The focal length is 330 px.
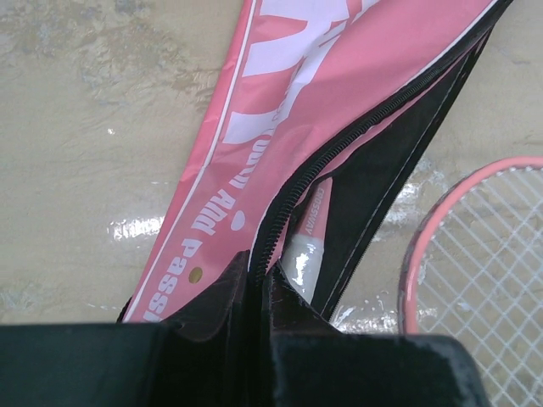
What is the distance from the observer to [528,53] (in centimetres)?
30.7

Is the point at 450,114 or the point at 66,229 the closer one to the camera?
the point at 66,229

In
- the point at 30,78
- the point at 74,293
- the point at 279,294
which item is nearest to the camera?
the point at 279,294

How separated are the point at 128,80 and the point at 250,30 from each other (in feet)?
0.372

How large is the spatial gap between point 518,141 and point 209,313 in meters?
0.327

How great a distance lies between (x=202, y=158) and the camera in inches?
10.48

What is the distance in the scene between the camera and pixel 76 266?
0.256m

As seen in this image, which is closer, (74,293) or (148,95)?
(74,293)

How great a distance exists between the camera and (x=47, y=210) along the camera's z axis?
10.31 inches

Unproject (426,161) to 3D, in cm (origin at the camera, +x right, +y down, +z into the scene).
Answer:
(12.9, -3.9, 28.5)

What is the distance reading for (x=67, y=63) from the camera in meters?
0.283

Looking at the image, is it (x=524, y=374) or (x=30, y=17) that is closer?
(x=524, y=374)

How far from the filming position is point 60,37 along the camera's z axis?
0.287 metres

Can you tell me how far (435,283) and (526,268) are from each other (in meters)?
0.081

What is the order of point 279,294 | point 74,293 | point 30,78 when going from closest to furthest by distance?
point 279,294
point 74,293
point 30,78

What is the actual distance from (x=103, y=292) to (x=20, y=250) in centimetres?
7.4

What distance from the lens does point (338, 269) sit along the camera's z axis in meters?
0.262

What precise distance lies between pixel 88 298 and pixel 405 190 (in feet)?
0.883

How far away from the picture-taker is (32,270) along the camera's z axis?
254 millimetres

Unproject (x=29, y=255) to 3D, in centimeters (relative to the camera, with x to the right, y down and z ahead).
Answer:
(-19.4, 3.9, 25.6)

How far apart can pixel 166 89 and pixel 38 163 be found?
121 millimetres

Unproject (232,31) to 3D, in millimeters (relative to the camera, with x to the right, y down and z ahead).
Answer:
(-40, -157, 295)

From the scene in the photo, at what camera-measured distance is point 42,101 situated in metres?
0.277
